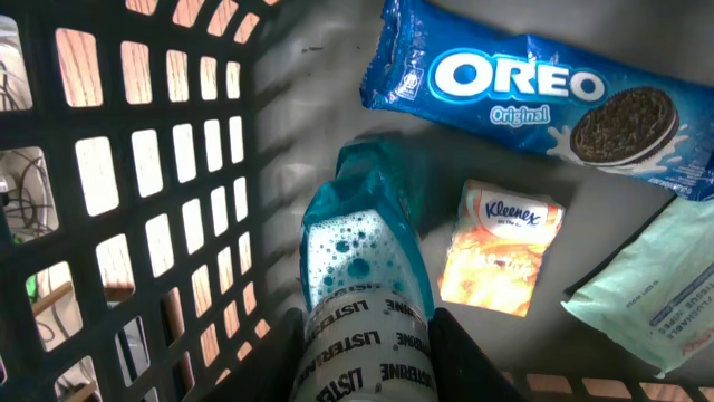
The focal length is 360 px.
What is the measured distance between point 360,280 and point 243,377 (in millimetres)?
44

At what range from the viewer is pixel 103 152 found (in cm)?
12.1

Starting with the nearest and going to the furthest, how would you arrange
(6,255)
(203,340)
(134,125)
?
(6,255), (134,125), (203,340)

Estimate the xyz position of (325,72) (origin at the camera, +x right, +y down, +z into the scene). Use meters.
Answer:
(-0.021, -0.076, 0.213)

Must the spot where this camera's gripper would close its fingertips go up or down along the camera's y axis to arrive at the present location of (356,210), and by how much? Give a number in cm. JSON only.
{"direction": "up", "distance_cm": 3.1}

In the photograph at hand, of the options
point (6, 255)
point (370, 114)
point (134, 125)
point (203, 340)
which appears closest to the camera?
point (6, 255)

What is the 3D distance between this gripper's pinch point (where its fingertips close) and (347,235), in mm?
26

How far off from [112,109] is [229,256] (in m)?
0.11

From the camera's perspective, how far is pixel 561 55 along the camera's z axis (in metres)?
0.18

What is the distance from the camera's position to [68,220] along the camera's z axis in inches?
4.35

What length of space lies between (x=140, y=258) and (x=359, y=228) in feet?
0.31

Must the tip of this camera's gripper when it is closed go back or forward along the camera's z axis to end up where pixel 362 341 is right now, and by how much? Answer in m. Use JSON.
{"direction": "back", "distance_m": 0.019}

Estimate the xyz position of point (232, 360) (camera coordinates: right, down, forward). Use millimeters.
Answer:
(-75, 92, 211)

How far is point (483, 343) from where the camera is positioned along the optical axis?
25.1 cm

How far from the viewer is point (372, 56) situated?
0.681 feet

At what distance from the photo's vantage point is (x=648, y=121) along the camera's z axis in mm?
183

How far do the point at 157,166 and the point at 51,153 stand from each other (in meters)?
0.04

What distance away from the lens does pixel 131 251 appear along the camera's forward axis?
0.14 metres

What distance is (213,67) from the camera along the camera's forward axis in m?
0.17

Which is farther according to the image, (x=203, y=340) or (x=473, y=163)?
(x=473, y=163)

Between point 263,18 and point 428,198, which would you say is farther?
point 428,198

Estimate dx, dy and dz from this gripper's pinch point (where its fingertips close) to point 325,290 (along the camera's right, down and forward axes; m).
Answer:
(-0.009, -0.009, 0.006)

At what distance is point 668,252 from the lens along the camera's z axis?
0.21 meters

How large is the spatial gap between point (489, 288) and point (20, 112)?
0.22 m

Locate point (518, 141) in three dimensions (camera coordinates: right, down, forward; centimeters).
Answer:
(8.6, -3.3, 19.8)

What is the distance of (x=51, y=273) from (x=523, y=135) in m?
0.21

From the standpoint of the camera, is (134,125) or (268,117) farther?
(268,117)
